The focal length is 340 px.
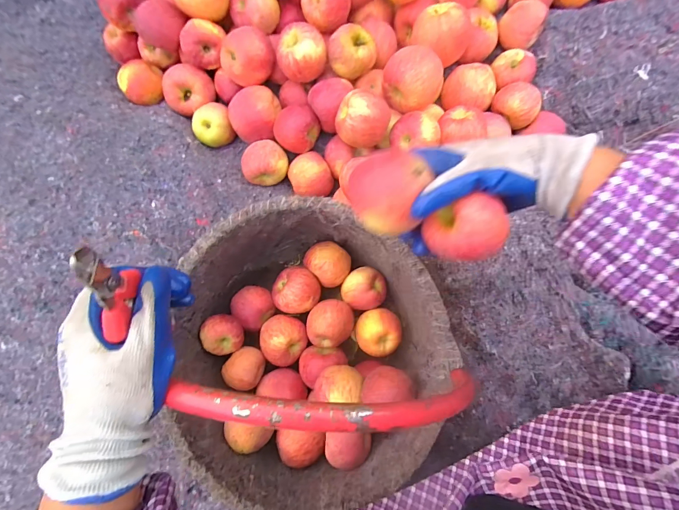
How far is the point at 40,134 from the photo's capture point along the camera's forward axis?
1.696ft

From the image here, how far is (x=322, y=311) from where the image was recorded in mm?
530

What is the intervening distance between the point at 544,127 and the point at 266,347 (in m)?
0.566

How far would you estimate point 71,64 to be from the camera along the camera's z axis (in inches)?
23.65

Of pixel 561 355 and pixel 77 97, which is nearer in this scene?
pixel 561 355

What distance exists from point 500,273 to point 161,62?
2.160 ft

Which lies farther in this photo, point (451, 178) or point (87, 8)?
point (87, 8)

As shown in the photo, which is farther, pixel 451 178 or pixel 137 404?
pixel 451 178

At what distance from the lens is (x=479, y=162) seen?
270 millimetres

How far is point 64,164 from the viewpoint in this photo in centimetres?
51.1

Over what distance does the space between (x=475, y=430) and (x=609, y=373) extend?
0.182 meters

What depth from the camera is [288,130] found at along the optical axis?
0.521 metres

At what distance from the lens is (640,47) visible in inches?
19.86

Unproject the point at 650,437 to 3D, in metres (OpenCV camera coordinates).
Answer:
(0.283, 0.166, 0.308)

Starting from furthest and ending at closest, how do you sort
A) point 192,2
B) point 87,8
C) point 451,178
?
point 87,8
point 192,2
point 451,178

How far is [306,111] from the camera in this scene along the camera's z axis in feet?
1.710

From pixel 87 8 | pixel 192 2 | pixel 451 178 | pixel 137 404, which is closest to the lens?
pixel 137 404

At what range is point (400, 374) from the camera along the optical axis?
1.504 feet

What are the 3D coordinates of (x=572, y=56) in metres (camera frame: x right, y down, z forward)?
(0.380, -0.324, 0.553)

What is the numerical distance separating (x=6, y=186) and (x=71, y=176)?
3.72 inches

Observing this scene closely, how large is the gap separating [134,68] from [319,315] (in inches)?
20.17

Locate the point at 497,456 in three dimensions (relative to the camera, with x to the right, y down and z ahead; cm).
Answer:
(18.0, 22.9, 38.4)

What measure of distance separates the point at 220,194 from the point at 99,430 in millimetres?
394
